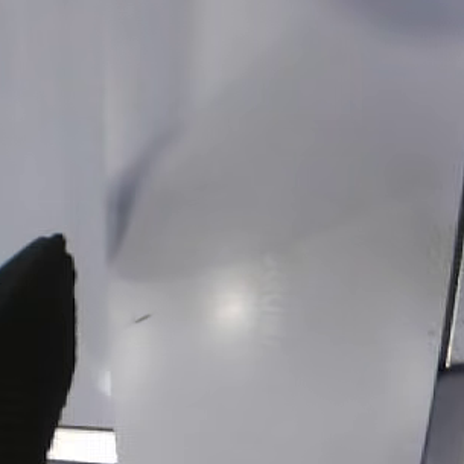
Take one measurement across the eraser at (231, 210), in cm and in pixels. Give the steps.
Real size ~ 6.0 cm
Opposite edges: (110, 205), (455, 220)
Size in pixels = sqrt((455 - 110)**2 + (220 - 205)**2) = 345 px
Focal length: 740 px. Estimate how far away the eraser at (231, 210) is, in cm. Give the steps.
Distance = focal length * real size / size in pixels = 740 * 6.0 / 345 = 12.9 cm
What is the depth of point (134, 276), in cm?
13.4
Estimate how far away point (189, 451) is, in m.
0.15
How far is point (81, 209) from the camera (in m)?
0.18
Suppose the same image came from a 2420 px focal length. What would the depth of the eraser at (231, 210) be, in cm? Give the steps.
Distance = focal length * real size / size in pixels = 2420 * 6.0 / 345 = 42.1 cm
